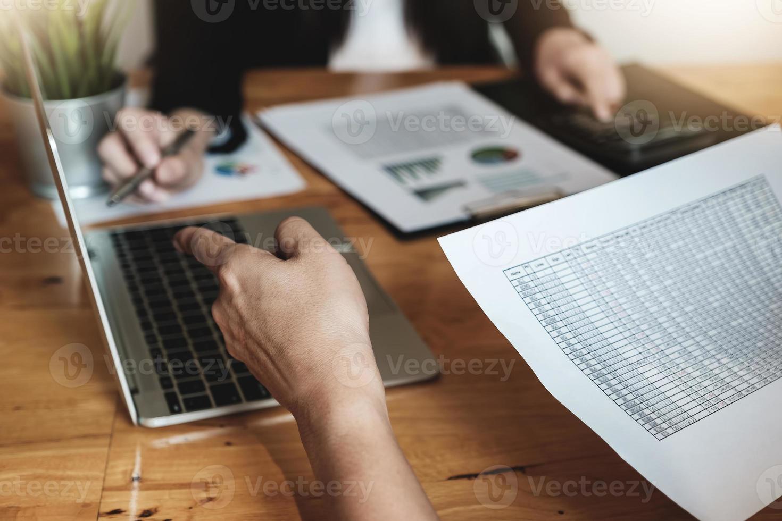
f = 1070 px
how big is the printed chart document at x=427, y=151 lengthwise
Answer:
34.6cm
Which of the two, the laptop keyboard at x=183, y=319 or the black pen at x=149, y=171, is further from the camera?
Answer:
the black pen
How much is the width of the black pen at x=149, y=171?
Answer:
0.8cm
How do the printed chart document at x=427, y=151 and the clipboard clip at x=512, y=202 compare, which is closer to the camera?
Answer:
the clipboard clip
